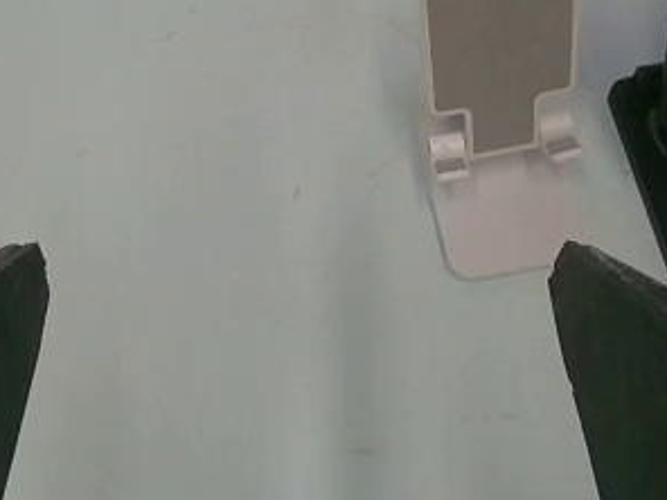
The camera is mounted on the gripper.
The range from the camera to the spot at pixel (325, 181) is 444 millimetres.
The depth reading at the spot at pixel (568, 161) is 436 millimetres.
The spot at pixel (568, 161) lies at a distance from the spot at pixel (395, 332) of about 122 millimetres.
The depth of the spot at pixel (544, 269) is 417 millimetres.
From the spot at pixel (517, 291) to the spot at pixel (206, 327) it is 146 millimetres.
